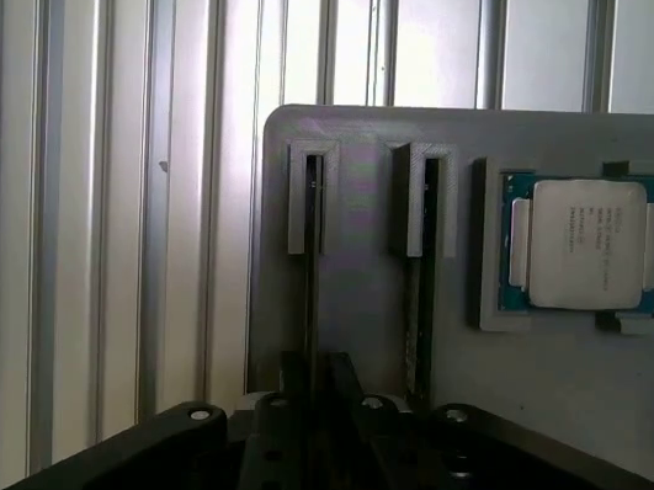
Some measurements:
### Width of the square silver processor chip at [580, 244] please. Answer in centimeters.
~3.9 centimeters

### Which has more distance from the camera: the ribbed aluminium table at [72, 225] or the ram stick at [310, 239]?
The ribbed aluminium table

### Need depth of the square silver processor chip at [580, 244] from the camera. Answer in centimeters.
~15.7 centimeters

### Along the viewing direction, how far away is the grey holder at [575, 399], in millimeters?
~171 millimeters

